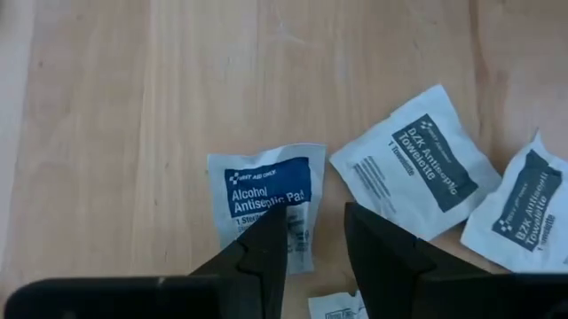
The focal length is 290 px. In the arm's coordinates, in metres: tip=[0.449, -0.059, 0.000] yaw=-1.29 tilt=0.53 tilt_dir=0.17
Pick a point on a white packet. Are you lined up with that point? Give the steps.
White packet: pixel (414, 163)
Where the gripper would land: (313, 212)
Error right in the picture ≈ 0.040 m
Error up in the picture ≈ 0.019 m
Picture right, in the arm's axes = (cos(yaw), sin(yaw)) = (cos(-1.29), sin(-1.29)) = (0.277, -0.961)
Picture up, in the arm's axes = (-sin(yaw), cos(yaw)) = (0.961, 0.277)
Move = error right × picture right + error up × picture up = 0.040 × (0.277, -0.961) + 0.019 × (0.961, 0.277) = (0.029, -0.033) m
Goal = tip + move = (0.449, -0.059) + (0.029, -0.033) = (0.478, -0.092) m
Length of the move = √(0.029² + (-0.033)²) = 0.044 m
Lined up (within 0.02 m)? 0.044 ≥ 0.02, so no
